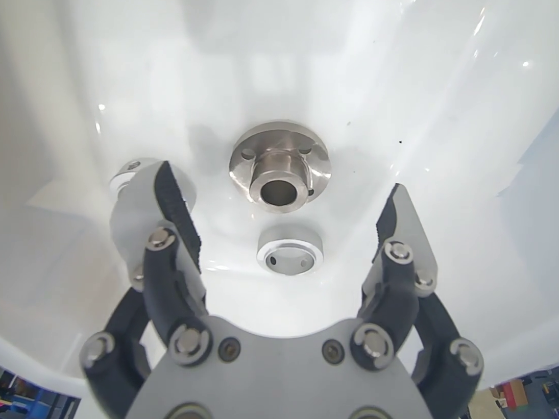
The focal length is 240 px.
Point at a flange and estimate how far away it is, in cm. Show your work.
Position in the image: (280, 164)
Opposite edges: (246, 196), (315, 134)
Span in the image = √((315 - 246)² + (196 - 134)²) = 93 px
True span ≈ 4.8 cm
Depth = focal length · true span / span in the image = 240 · 4.8 / 93 = 12.4 cm
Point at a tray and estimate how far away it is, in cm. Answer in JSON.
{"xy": [268, 10], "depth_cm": 9.6}
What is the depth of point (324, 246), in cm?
18.6
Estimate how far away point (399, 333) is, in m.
0.06
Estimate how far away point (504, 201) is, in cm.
15.4
